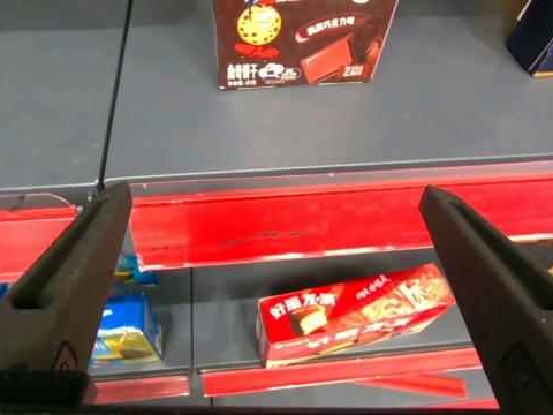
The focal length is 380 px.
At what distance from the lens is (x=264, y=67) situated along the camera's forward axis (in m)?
0.202

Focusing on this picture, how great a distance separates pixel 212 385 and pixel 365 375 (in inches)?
8.24

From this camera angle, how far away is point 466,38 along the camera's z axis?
251mm

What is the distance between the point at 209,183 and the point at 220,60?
6.8cm

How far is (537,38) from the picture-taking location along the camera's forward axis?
225 millimetres

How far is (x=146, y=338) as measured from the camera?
0.433 m

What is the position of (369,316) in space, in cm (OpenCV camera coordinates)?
(10.9, 12.9, 45.4)

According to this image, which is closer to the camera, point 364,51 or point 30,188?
point 30,188

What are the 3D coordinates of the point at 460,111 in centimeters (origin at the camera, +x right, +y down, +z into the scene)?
(10.1, -5.3, 21.3)

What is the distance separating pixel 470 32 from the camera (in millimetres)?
255

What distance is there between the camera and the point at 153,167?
17.8cm

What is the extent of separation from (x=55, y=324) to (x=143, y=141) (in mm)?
132

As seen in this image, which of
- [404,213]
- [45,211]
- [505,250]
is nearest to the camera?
[505,250]

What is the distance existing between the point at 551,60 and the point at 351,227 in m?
0.158

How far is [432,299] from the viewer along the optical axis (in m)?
0.470

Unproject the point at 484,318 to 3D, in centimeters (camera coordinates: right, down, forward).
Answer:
(5.0, 2.7, 9.3)

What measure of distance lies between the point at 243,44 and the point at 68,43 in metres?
0.121

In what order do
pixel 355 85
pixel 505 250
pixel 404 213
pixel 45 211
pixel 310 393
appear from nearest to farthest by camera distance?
pixel 505 250 < pixel 45 211 < pixel 404 213 < pixel 355 85 < pixel 310 393

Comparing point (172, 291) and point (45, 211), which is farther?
point (172, 291)

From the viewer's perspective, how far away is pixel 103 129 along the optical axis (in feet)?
0.619

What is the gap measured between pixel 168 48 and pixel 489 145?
0.190 meters

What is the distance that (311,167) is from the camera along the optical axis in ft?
0.604

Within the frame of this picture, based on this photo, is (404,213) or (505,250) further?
(404,213)
